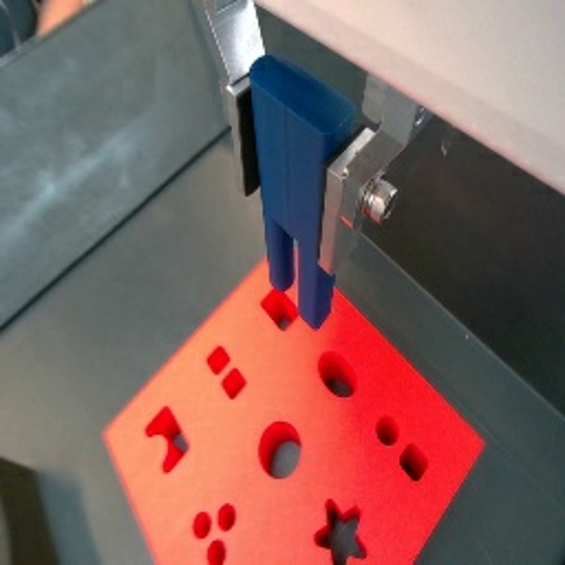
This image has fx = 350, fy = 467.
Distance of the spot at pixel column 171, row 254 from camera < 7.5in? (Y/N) N
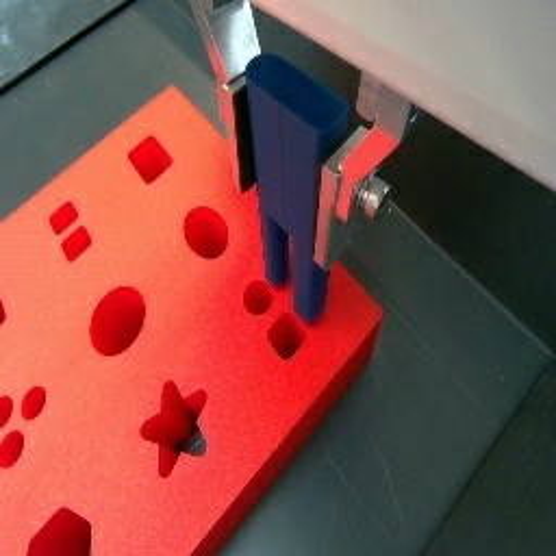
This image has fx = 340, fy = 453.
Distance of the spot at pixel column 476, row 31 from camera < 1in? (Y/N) N
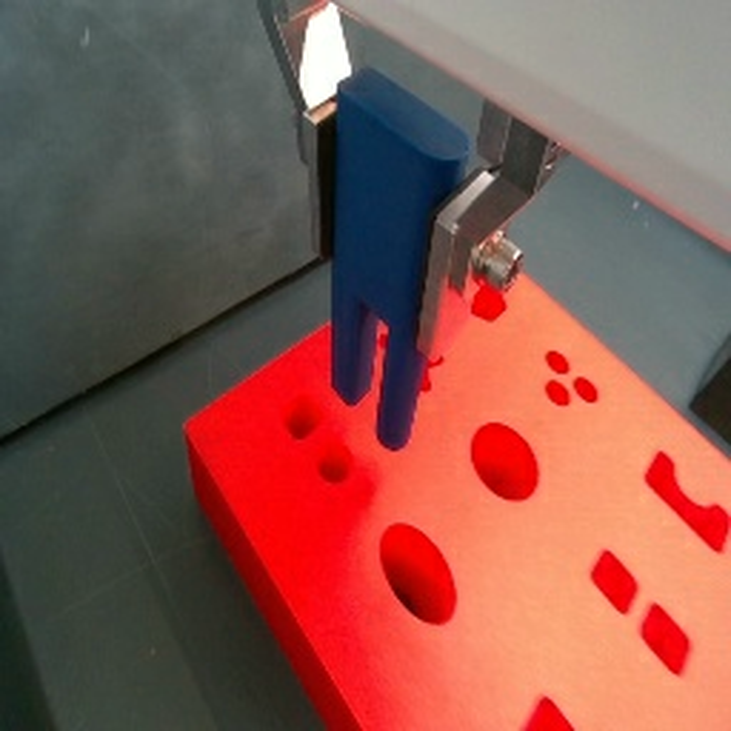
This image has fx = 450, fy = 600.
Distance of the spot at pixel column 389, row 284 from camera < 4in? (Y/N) N
